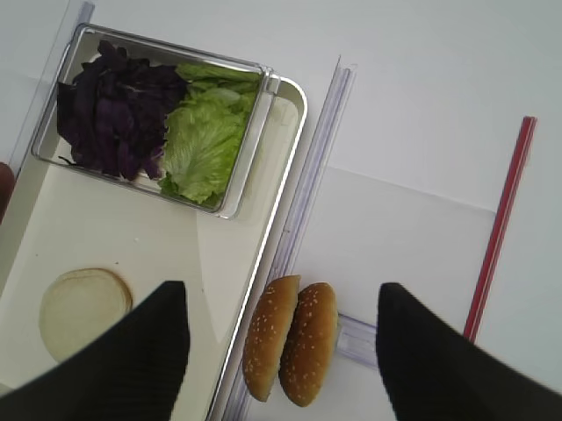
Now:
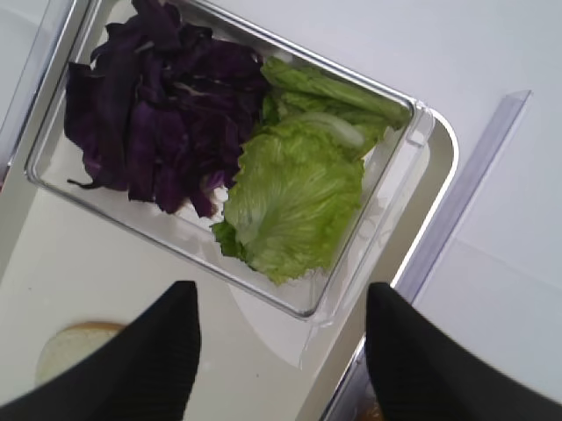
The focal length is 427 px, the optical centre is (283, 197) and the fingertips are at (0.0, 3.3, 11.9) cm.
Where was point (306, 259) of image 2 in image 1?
[217, 182]
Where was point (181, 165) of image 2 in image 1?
[130, 137]
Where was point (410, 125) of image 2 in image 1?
[262, 82]
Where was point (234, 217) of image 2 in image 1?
[169, 166]
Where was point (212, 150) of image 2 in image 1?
[154, 130]
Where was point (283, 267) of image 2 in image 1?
[203, 191]
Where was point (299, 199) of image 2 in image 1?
[208, 144]
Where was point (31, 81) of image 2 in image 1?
[38, 108]
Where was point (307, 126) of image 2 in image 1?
[205, 95]
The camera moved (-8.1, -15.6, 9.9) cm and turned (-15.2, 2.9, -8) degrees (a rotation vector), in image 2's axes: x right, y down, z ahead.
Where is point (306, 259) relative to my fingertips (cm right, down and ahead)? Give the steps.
Same point in image 1: (217, 182)
Lens distortion: small
Without the rotation = (217, 182) rotated by (15.2, -2.9, 8) degrees = (202, 53)
Shift in y = 53 - 259 = -206 px
Pixels from centre = 53 - 197 = -144 px
Depth = (focal length * move down - pixels from centre * move ahead) / shift = (427 * (-15.6) - (-144) * 9.9) / (-206) = (-6661.2 - (-1425.6)) / (-206) = -5235.6 / (-206) = 25.4 cm
Right of the camera = (x - centre x) * depth / focal length = (306 - 283) * 25.4 / 427 = 1.4 cm
Down from the camera = (y - centre y) * depth / focal length = (259 - 197) * 25.4 / 427 = 3.7 cm
Offset = (right, down, depth) - fingertips = (1.4, 3.7, 25.4) - (0.0, 3.3, 11.9) = (1.4, 0.4, 13.5) cm
Would closing now pinch that exact spot? no
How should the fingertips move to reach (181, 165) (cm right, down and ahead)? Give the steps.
Same point in image 1: (130, 137)
Lens distortion: small
Without the rotation = (130, 137) rotated by (15.2, -2.9, 8) degrees = (110, -14)
Shift in y = -14 - 165 = -179 px
Pixels from centre = -14 - 197 = -211 px
Depth = (focal length * move down - pixels from centre * move ahead) / shift = (427 * (-15.6) - (-211) * 9.9) / (-179) = (-6661.2 - (-2088.9)) / (-179) = -4572.3 / (-179) = 25.5 cm
Right of the camera = (x - centre x) * depth / focal length = (181 - 283) * 25.5 / 427 = -6.1 cm
Down from the camera = (y - centre y) * depth / focal length = (165 - 197) * 25.5 / 427 = -1.9 cm
Offset = (right, down, depth) - fingertips = (-6.1, -1.9, 25.5) - (0.0, 3.3, 11.9) = (-6.1, -5.2, 13.6) cm
Would closing now pinch that exact spot? no
